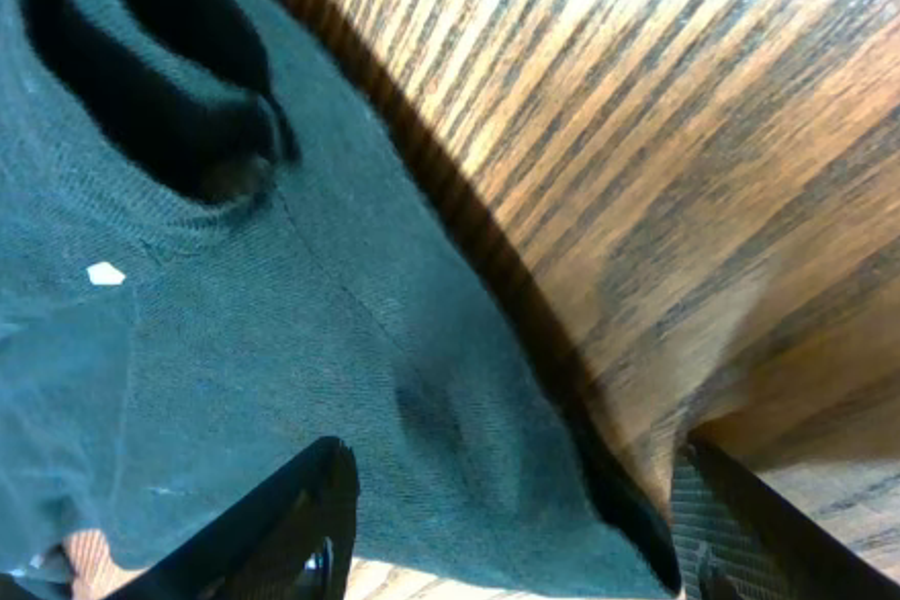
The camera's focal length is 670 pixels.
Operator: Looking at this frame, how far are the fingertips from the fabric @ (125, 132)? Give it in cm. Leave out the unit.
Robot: 7.1
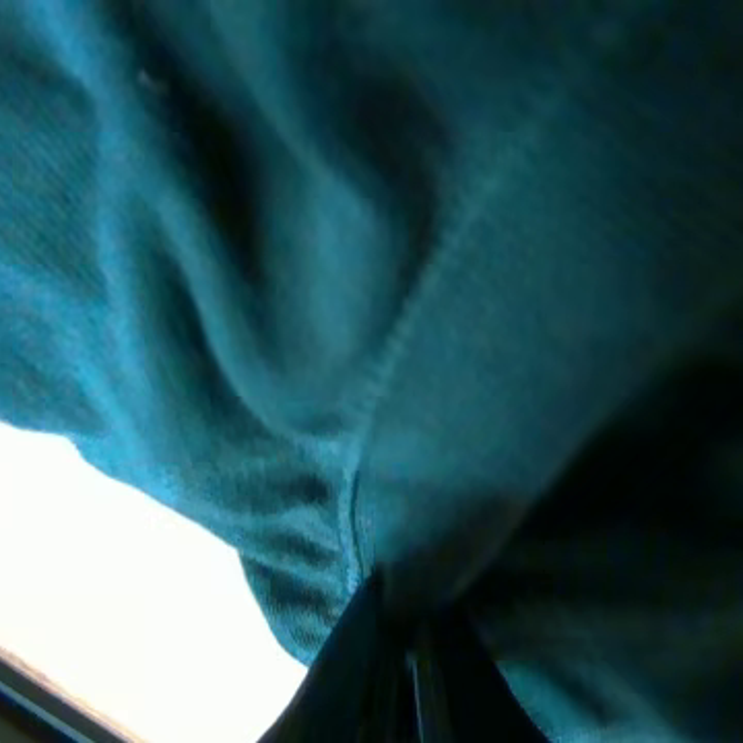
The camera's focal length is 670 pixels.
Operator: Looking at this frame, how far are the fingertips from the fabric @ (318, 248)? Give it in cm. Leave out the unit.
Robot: 5.3
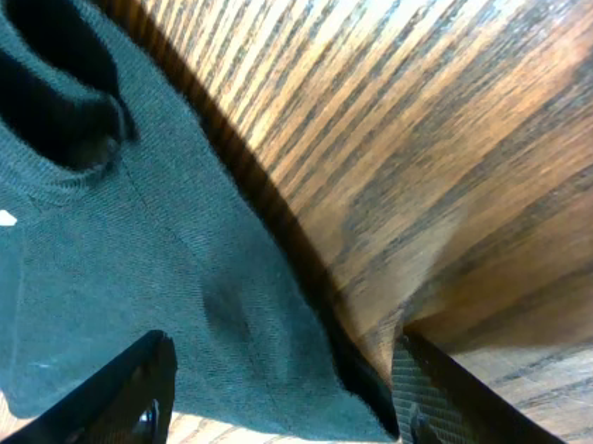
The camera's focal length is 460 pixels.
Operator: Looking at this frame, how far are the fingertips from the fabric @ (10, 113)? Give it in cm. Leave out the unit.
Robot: 7.1
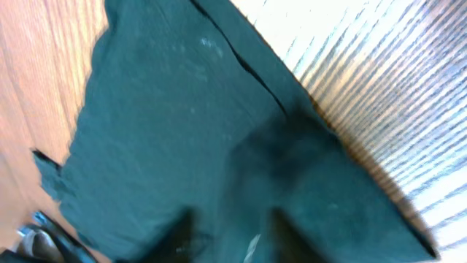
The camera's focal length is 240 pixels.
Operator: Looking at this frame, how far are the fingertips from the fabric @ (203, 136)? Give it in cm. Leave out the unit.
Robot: 8.5
